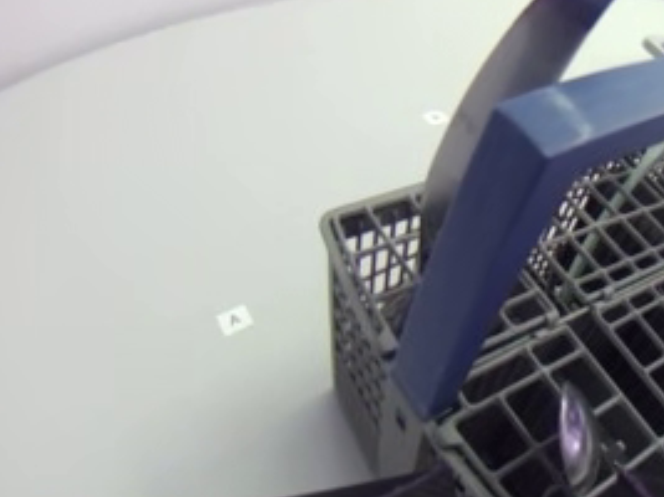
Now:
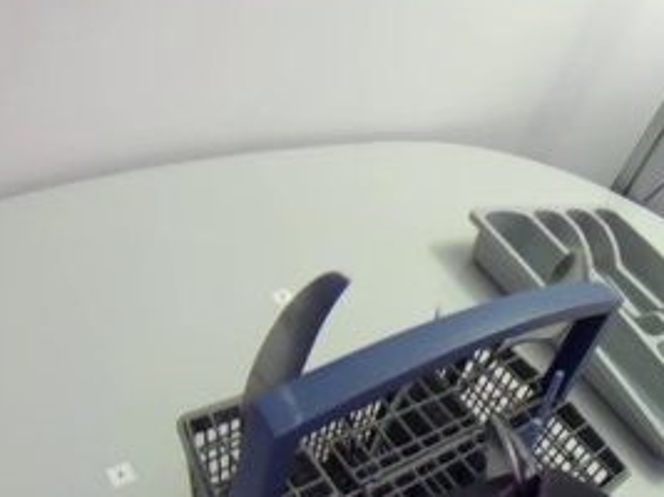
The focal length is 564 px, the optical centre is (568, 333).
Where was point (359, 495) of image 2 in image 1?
[584, 317]
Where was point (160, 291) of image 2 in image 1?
[287, 117]
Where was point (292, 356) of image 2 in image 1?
[535, 67]
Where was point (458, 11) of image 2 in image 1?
out of view
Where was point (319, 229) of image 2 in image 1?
[472, 55]
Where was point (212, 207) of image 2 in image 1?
[345, 35]
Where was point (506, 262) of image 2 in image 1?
out of view
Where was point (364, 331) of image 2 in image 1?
hidden
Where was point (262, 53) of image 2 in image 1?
out of view
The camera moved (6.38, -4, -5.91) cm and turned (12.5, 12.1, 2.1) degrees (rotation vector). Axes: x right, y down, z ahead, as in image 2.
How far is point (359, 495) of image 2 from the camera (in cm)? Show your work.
In image 1: (584, 317)
Lens distortion: too large to triangulate
Depth by eye ~ 24.2 cm
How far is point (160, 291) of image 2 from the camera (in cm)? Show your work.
In image 1: (287, 117)
Lens distortion: too large to triangulate
Depth by eye ~ 39.6 cm
